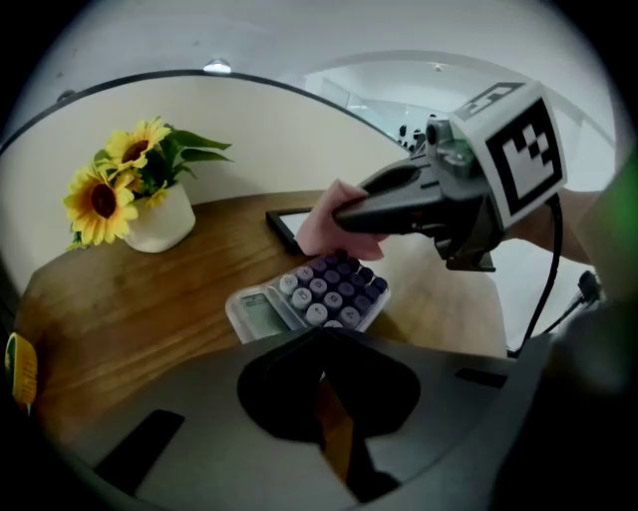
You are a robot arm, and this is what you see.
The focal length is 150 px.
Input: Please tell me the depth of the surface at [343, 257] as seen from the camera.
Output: 17.6 cm
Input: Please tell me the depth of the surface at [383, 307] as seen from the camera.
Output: 17.3 cm
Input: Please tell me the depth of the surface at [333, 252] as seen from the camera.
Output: 18.7 cm
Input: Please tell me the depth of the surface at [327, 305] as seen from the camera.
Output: 13.0 cm
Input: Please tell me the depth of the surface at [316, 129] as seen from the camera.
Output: 35.2 cm
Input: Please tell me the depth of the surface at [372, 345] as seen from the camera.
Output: 7.1 cm
